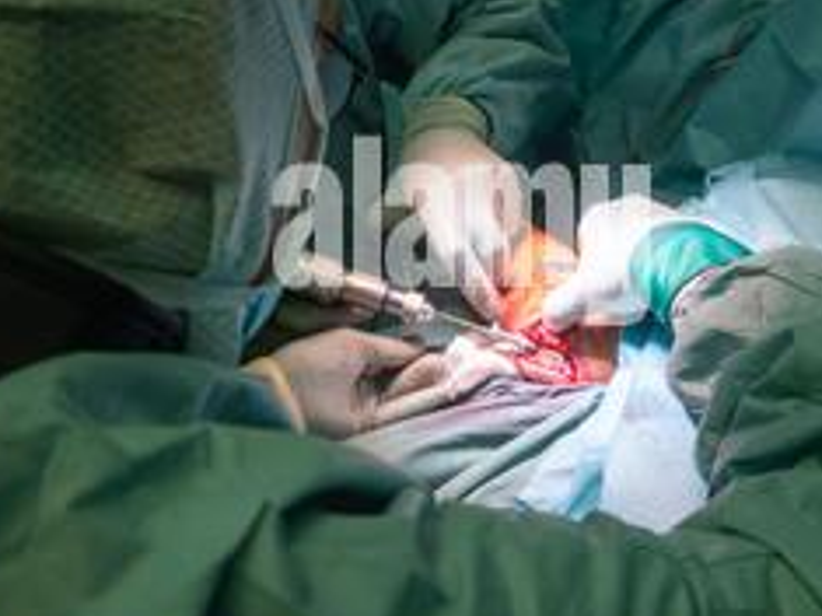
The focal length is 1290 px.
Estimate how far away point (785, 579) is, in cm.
43.7
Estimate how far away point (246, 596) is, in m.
0.383
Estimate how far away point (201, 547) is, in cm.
38.3
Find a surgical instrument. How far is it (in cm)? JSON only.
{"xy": [390, 299], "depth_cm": 68.7}
